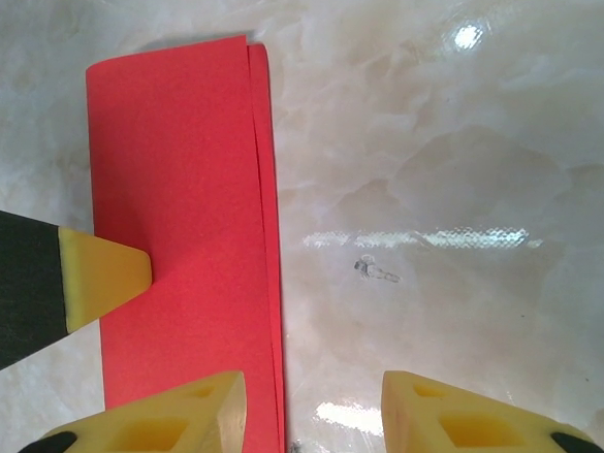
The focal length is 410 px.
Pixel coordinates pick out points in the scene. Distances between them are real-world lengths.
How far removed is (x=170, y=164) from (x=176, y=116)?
0.022 metres

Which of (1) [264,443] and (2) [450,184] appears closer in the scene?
(2) [450,184]

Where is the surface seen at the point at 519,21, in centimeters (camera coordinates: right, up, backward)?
(6.1, 5.7, -11.2)

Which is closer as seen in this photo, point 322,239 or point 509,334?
point 509,334

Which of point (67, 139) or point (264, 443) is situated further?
point (67, 139)

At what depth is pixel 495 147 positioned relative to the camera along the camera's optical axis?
11.6 cm

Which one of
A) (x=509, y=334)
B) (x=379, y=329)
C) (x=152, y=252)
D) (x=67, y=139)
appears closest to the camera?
(x=509, y=334)

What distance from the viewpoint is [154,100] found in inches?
7.50

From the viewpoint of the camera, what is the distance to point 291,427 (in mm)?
155

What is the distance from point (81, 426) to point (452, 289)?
10.1 centimetres

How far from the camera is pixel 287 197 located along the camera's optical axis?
0.510 feet

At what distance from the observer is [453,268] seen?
122 millimetres

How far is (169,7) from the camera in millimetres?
191

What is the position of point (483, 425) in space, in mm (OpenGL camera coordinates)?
(32, -35, -68)

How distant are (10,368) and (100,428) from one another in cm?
29.0

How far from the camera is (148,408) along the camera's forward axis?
7.2cm

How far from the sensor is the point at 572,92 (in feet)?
0.346

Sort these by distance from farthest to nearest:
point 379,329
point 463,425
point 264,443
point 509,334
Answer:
point 264,443, point 379,329, point 509,334, point 463,425

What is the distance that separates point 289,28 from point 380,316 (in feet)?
0.365

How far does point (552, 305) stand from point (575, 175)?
0.116 feet

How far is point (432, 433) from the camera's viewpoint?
62mm

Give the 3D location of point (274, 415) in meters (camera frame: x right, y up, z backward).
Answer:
(-0.011, -0.075, -0.159)

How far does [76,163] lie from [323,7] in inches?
6.68
